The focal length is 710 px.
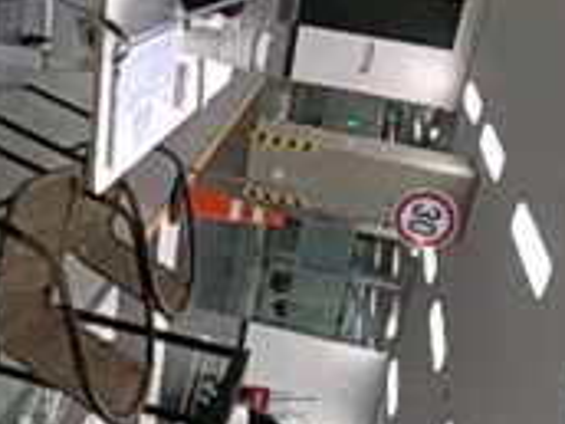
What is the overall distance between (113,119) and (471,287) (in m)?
6.844

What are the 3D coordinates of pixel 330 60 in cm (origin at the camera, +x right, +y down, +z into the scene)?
(62.5, -207.6, 975.9)

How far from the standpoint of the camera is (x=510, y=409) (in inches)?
222.03

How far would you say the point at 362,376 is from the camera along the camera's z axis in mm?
11684

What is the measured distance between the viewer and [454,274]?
8.503 metres

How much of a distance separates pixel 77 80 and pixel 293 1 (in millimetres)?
6990

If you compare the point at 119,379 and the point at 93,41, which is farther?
the point at 119,379

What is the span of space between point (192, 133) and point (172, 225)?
0.767 m

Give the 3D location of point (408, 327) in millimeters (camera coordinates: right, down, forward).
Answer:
(1817, 1678, 10824)

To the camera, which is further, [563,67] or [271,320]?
[271,320]

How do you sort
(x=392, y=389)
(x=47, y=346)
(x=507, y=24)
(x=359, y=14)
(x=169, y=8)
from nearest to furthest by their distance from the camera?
(x=169, y=8), (x=47, y=346), (x=507, y=24), (x=359, y=14), (x=392, y=389)

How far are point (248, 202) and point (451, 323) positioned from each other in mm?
3960

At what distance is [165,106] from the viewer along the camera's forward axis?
61.72 inches

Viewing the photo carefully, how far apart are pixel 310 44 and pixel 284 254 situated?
3.583 meters

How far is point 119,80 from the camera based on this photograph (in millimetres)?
1211

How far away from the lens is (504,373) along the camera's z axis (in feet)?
19.479

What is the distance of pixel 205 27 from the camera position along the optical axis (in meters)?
1.660

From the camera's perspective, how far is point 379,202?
8.607m

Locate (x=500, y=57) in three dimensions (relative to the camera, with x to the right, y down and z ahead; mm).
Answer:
(2428, -1751, 8217)

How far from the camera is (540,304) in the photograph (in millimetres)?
5414

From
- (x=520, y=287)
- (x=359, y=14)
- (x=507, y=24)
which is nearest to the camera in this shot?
(x=520, y=287)

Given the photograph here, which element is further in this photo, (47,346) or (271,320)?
(271,320)

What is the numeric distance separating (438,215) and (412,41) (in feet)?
15.755
